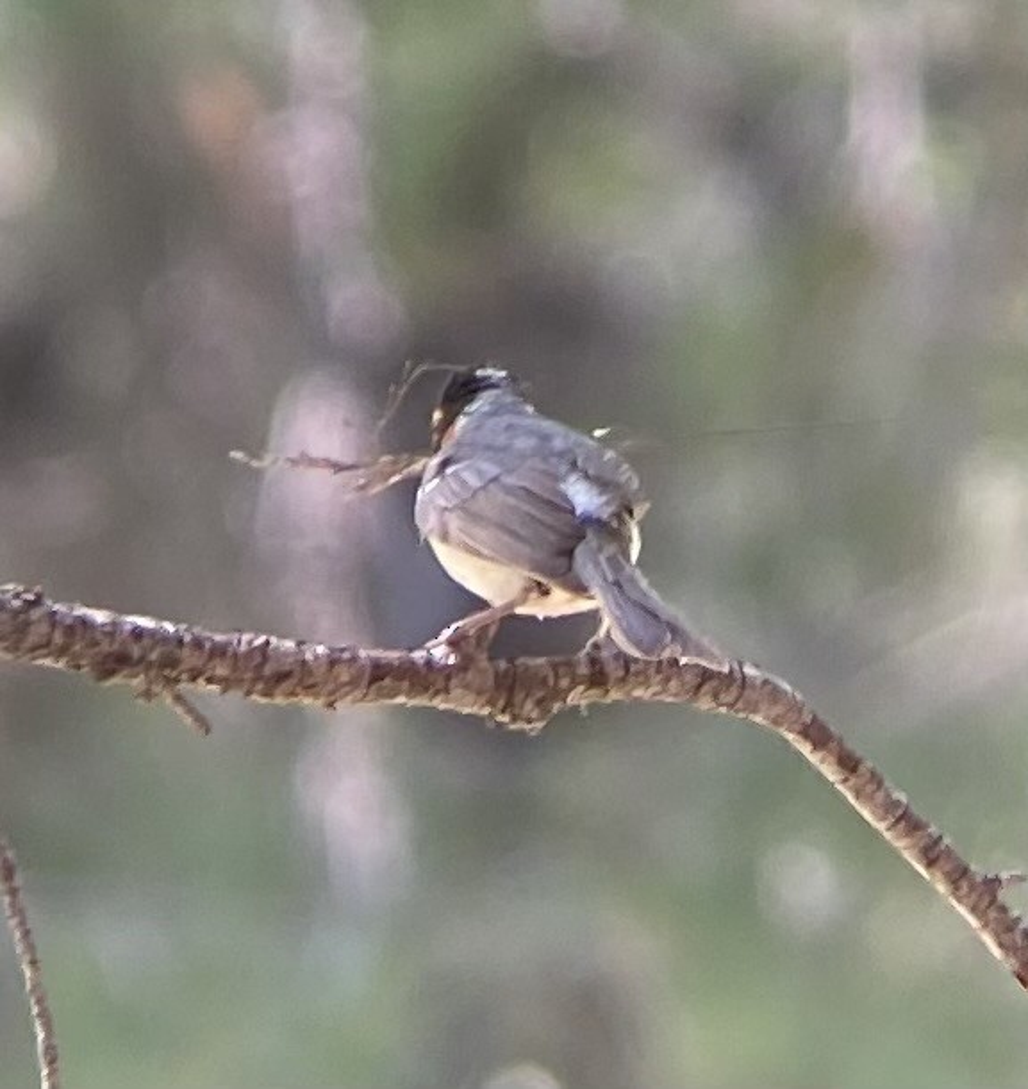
Looking at this photo, what's the depth of the small perched bird near (539,520) in cm? -> 73.5
Give me the range from the camera to point (618,522). Use cm. -> 73.5
Tell me how far it is between point (156,638) and the small perched bird near (539,520). Use cm. -> 20.5
Tell me the distance from the viewpoint to point (93,631). Use cm. -> 54.4
